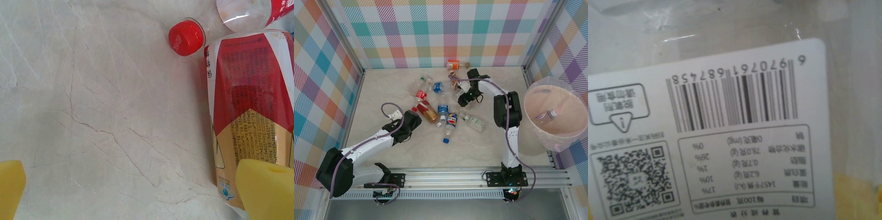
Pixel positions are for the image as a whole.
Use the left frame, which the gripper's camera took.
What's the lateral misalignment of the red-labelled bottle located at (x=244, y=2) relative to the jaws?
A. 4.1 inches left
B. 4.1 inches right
B

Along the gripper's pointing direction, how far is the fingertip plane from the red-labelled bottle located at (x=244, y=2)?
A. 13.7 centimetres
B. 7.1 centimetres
A

